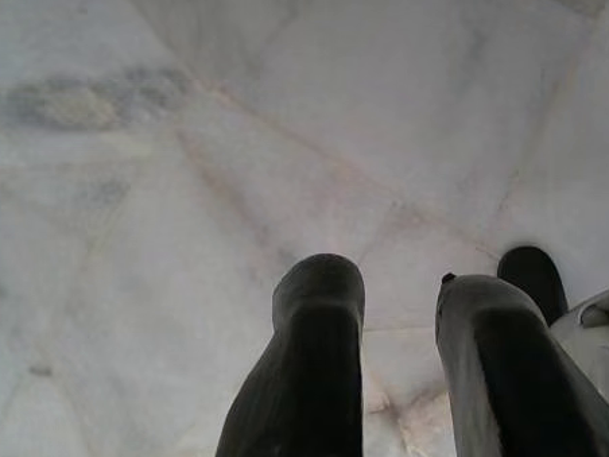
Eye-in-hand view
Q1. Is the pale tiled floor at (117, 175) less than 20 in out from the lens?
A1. no

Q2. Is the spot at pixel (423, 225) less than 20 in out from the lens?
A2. no

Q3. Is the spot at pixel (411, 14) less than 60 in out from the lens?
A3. yes

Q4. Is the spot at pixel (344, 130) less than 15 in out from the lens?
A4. no

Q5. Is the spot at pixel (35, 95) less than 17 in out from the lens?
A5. no

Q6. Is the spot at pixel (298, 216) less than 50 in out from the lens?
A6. yes

